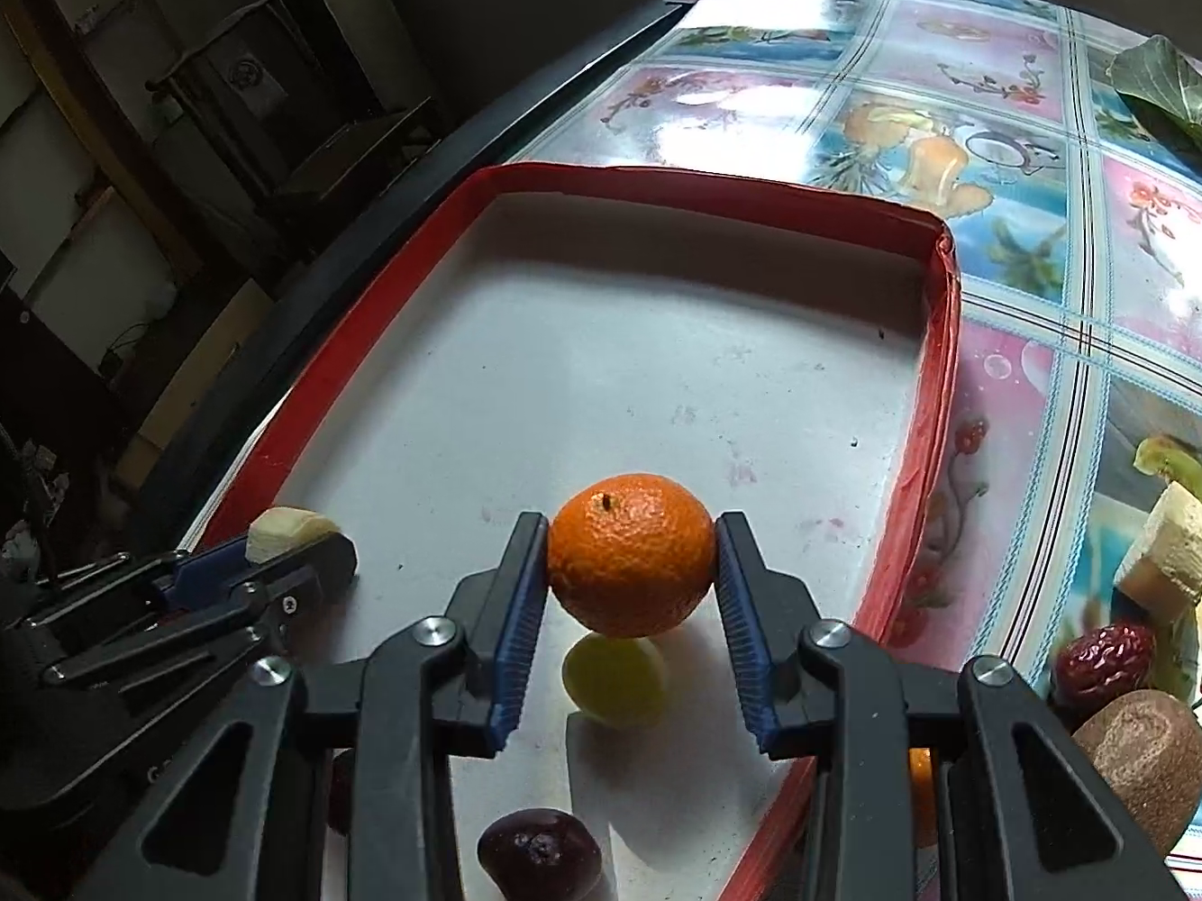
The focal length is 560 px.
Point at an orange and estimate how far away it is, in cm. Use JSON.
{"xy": [632, 552], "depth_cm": 10.0}
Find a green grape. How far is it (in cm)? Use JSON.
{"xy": [614, 678], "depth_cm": 10.8}
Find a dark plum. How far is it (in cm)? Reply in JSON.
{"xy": [541, 859], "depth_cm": 8.4}
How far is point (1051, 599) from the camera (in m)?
0.104
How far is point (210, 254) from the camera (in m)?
1.388
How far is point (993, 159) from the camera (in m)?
0.195
